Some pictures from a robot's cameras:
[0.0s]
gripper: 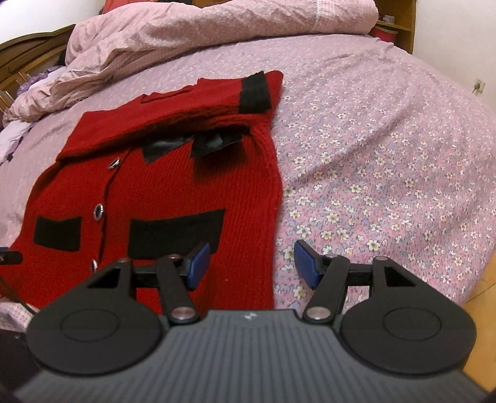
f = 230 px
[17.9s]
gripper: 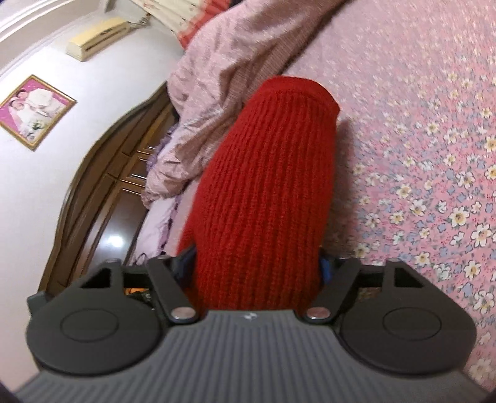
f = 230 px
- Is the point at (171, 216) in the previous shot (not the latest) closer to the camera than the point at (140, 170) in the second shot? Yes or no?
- Yes.
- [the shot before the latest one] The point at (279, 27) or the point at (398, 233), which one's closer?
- The point at (398, 233).
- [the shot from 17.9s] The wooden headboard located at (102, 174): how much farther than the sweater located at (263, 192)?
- 116.2 cm.
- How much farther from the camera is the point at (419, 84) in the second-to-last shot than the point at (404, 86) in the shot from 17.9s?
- 16.6 cm.
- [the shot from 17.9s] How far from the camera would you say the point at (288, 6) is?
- 37.2 cm.
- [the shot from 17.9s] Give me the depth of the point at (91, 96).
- 143.4 cm.
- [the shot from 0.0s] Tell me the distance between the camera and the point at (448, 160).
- 21.0 cm.
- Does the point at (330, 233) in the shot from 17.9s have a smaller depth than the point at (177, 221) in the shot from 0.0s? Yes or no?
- Yes.
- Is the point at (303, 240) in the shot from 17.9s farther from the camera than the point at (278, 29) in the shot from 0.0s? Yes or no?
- No.
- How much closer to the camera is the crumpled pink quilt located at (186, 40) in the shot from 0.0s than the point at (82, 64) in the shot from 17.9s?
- 82.1 cm.
